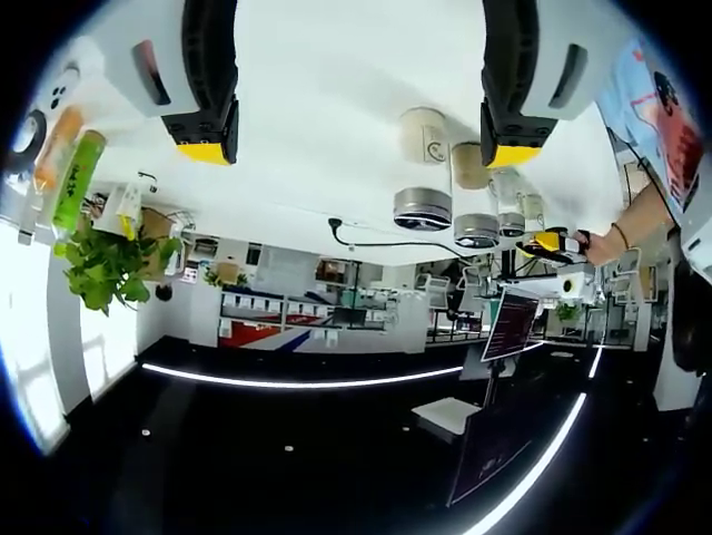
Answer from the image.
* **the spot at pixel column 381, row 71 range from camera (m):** 0.153
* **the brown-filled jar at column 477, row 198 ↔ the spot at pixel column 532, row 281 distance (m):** 0.482
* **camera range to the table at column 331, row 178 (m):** 0.376
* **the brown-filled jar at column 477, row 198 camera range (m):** 0.219
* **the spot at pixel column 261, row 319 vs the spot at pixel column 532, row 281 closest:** spot at pixel column 532, row 281
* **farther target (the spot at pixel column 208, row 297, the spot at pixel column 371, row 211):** spot at pixel column 208, row 297
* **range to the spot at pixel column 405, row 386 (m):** 4.050
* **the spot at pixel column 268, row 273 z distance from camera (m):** 1.501
